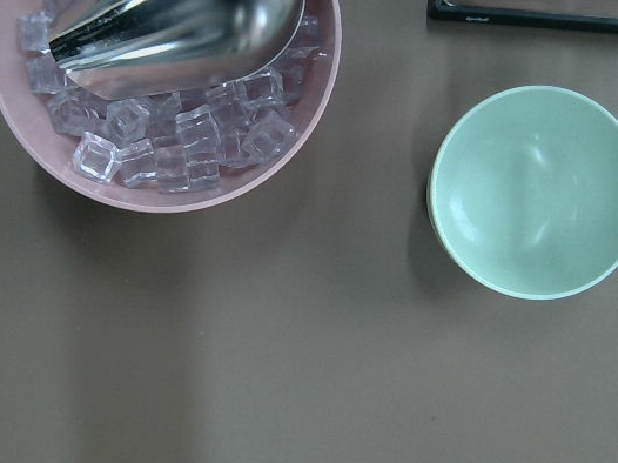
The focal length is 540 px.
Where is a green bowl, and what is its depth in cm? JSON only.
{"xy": [522, 186], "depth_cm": 38.2}
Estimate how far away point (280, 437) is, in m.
0.391
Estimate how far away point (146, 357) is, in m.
0.394
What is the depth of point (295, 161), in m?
0.395
